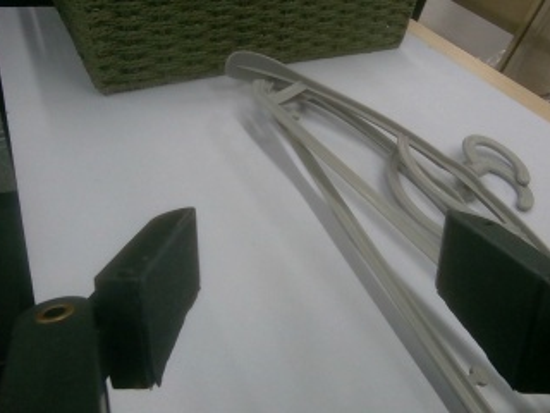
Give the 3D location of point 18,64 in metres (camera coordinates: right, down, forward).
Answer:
(-0.239, -0.132, 0.352)

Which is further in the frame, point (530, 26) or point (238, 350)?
point (530, 26)

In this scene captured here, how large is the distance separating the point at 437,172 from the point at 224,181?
0.183 m

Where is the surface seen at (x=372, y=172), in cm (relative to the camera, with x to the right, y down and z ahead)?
(8.1, -2.8, 30.9)

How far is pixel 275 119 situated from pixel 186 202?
11.6 centimetres

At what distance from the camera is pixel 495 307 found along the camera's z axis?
0.260 feet

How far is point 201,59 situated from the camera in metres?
0.362

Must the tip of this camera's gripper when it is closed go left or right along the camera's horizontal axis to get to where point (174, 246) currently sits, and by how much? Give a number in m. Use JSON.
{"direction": "left", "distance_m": 0.033}

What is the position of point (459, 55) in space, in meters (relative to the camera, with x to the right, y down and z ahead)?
(0.265, -0.216, 0.526)

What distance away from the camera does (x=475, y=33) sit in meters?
2.258

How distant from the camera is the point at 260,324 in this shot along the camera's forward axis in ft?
0.687

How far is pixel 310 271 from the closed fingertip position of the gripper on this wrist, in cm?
13.0

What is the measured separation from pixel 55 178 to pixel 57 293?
0.094m

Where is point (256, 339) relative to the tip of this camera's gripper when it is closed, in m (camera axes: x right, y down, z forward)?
(-0.021, 0.066, 0.091)

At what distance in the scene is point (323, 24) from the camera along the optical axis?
0.409 m

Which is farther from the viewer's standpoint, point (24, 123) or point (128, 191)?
point (24, 123)

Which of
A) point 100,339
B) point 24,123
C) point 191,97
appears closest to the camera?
point 100,339

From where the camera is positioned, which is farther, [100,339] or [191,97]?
[191,97]

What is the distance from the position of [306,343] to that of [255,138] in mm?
180

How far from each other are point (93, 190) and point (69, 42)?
22.2 centimetres

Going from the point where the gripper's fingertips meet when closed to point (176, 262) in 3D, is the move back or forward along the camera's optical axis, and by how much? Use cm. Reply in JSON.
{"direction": "back", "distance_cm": 2.9}

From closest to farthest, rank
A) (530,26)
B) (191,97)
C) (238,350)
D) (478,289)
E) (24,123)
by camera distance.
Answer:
1. (478,289)
2. (238,350)
3. (24,123)
4. (191,97)
5. (530,26)

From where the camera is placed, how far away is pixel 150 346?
0.226ft

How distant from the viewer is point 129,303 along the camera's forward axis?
2.60 inches

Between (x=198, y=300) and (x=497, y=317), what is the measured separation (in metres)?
0.167

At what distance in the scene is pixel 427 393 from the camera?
19.3cm

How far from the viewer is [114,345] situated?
0.068 meters
